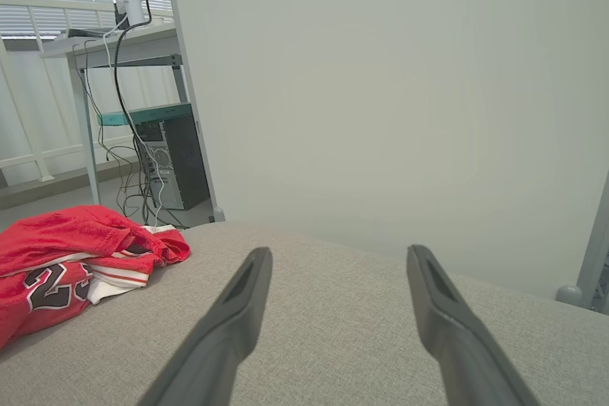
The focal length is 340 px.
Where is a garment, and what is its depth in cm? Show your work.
Location: (76, 255)
Edges: (35, 217), (80, 312)
Apparent span = √((80 − 35)² + (312 − 217)²) = 105 px
True span ≈ 12.6 cm
Depth = focal length × true span / apparent span = 340 × 12.6 / 105 = 40.8 cm
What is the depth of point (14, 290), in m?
0.333
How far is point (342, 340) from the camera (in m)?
0.314
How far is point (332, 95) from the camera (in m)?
0.723
